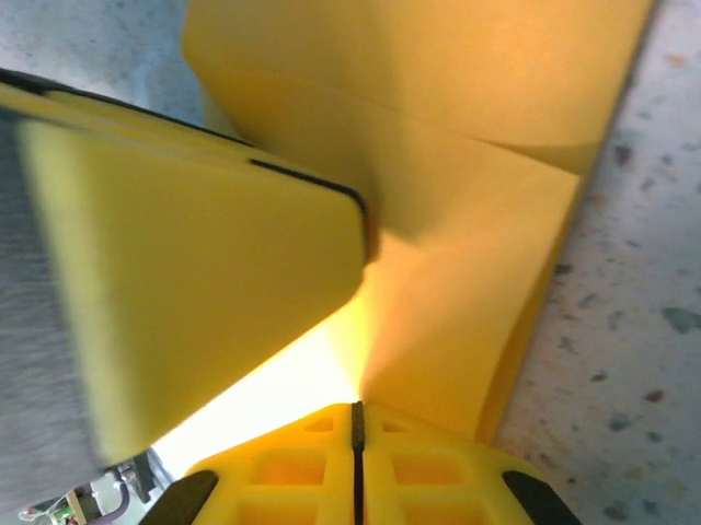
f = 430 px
Question: Tell me if the spot at column 412, row 69 is beyond 10 cm from the camera.
Answer: no

Question: I'd like to know which is nearer the camera: the spot at column 404, row 361 or the spot at column 280, row 409.
Answer: the spot at column 404, row 361

Question: Distance from the spot at column 412, row 69 to the spot at column 393, row 156?
Answer: approximately 1.4 cm

Question: Looking at this photo, would you say the spot at column 312, row 363 is nearer to the camera than the spot at column 574, row 314?
Answer: no

Question: What distance is the spot at column 393, row 156 from the camera at?
Answer: approximately 7.3 cm

Question: For the log: distance between the spot at column 574, row 314 and the spot at column 404, row 361?
Answer: approximately 3.6 cm

